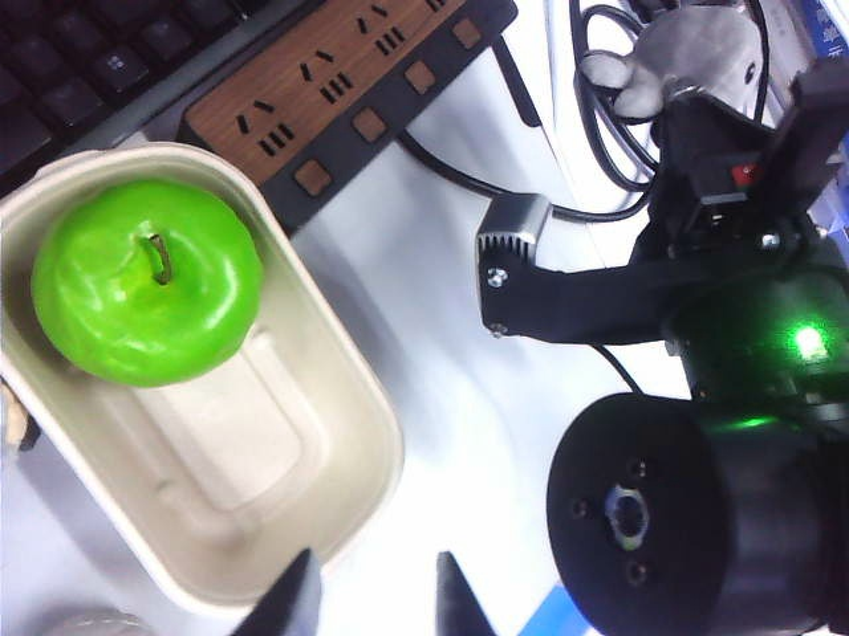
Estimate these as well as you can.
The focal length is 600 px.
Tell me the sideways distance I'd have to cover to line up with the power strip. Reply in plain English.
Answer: 0.045 metres to the left to line up with the power strip.
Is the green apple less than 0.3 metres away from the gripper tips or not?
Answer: Yep
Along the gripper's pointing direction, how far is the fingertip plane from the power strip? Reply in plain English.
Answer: Looks like 0.244 metres.
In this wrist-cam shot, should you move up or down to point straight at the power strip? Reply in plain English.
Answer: It has to go up to point at the power strip.
